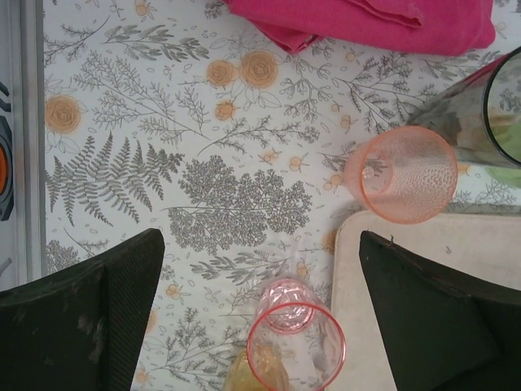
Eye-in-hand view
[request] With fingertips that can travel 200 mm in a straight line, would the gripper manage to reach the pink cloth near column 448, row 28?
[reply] No
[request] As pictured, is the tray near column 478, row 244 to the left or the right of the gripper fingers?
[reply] Right
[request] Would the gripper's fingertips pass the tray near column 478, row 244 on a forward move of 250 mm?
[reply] Yes
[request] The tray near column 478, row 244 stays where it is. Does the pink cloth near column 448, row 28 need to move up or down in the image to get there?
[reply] Down
